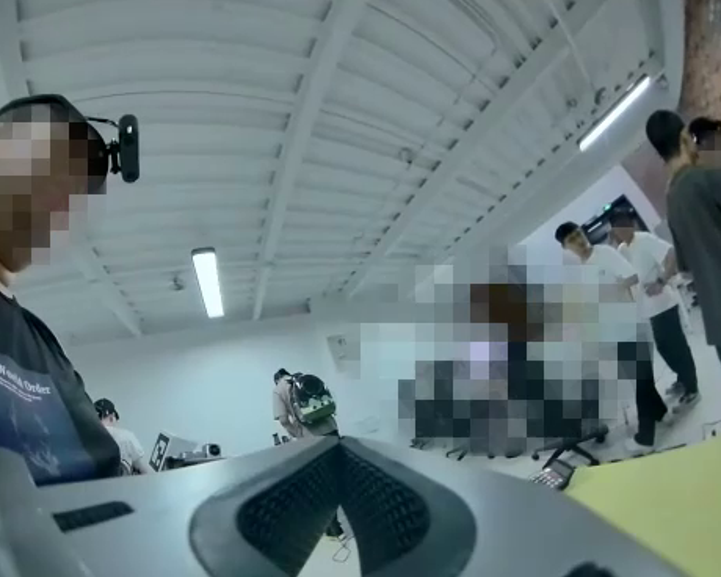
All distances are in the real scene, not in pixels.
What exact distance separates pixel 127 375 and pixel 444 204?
179.47 inches

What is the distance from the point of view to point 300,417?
165.7cm

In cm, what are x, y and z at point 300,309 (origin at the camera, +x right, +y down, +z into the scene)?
(-97.5, 33.1, 373.5)

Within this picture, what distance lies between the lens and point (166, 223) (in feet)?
5.24

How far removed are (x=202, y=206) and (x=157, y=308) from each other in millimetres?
1719

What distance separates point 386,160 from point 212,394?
324.7 centimetres

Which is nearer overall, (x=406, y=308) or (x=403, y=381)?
(x=403, y=381)

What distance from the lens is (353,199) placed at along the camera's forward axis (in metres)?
2.29

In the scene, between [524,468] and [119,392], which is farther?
[119,392]

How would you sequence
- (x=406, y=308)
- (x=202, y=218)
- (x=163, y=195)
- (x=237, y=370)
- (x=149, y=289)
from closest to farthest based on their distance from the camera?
(x=163, y=195) < (x=202, y=218) < (x=149, y=289) < (x=237, y=370) < (x=406, y=308)

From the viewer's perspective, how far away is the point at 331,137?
1.64 metres

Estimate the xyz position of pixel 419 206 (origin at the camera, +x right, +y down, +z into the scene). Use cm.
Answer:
(62.7, -88.1, 250.5)

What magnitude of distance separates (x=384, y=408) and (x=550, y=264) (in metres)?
5.24

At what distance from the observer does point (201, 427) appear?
219.4cm

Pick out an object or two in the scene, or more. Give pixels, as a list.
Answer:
- table (688,519)
- calculator (555,475)

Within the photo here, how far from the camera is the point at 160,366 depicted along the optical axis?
2.34 m

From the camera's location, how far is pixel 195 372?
2507 millimetres

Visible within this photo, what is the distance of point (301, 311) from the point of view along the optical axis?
3.72 metres
